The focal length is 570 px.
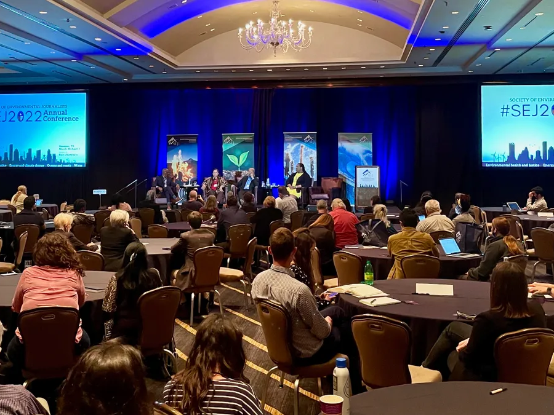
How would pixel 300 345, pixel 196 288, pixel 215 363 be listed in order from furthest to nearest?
pixel 196 288 > pixel 300 345 > pixel 215 363

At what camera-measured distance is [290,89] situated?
684 inches

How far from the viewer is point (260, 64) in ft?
49.4

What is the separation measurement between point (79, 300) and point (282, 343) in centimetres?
151

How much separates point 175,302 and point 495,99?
13.7 m

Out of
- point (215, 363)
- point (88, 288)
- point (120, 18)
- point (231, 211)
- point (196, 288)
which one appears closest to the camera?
point (215, 363)

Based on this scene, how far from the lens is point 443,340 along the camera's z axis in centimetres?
349

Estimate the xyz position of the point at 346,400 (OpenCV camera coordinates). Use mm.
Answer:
(262, 726, 2148)

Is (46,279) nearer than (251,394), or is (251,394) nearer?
(251,394)

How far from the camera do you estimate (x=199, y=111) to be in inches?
708

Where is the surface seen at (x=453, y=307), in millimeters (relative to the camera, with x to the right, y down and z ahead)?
(1218, 687, 3948)

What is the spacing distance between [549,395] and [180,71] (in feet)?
47.8

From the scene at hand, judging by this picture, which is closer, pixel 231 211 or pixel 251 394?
pixel 251 394

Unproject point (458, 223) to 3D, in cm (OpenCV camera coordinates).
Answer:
(237, 21, 747)

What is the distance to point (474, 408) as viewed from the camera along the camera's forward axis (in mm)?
2231

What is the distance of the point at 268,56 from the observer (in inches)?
599

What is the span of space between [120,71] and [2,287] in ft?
39.0

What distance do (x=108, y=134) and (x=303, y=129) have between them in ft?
20.0

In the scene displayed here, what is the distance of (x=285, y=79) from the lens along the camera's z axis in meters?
16.7

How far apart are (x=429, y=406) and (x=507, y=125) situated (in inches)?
578

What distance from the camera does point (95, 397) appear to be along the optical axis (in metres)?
1.59

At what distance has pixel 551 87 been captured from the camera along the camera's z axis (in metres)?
15.3

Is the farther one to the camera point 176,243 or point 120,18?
point 120,18
